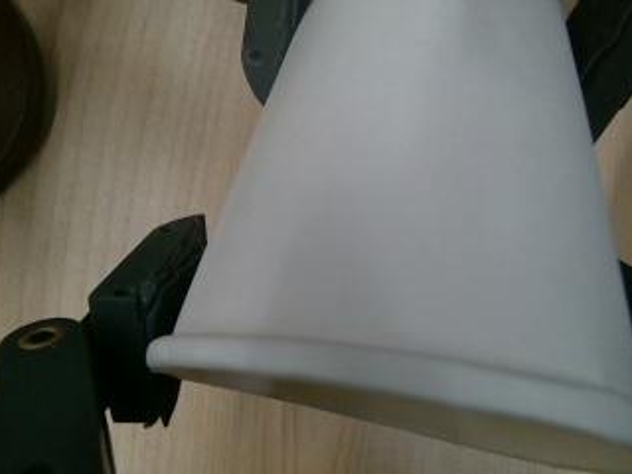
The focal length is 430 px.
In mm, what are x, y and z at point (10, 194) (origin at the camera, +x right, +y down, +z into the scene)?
(-108, -15, 150)

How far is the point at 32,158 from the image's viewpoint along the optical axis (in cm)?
15.2

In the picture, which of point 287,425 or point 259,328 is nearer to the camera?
point 259,328

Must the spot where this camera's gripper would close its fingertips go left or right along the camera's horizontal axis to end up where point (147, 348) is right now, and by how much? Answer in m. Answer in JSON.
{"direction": "left", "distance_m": 0.036}

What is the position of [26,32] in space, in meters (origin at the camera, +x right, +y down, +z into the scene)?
(-0.101, -0.072, 0.148)

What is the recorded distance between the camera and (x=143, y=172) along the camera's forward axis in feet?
0.509

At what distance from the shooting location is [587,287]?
0.054 m

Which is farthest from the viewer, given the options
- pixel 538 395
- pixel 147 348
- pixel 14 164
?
pixel 14 164

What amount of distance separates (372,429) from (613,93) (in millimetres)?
127

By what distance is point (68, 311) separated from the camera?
0.148 metres

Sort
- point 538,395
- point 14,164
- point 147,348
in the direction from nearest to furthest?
point 538,395, point 147,348, point 14,164

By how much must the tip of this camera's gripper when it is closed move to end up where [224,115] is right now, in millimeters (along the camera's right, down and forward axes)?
(-43, -47, 48)

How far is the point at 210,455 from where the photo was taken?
147 millimetres

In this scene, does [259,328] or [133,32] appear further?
[133,32]

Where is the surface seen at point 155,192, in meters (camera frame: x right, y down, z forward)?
(-0.058, -0.016, 0.155)

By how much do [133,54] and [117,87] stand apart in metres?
0.014

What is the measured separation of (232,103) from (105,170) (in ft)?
0.171

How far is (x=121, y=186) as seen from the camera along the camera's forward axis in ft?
0.505

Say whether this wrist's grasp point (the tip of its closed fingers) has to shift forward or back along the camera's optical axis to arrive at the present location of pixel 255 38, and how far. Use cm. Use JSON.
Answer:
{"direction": "back", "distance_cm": 2.8}

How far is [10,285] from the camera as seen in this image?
147 mm

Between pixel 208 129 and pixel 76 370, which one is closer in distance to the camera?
pixel 76 370

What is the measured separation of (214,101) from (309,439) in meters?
0.128

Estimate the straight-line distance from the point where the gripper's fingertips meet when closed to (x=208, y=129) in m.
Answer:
0.080

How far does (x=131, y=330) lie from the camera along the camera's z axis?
0.069 m

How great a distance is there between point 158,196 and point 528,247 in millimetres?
132

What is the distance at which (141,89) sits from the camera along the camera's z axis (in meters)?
0.158
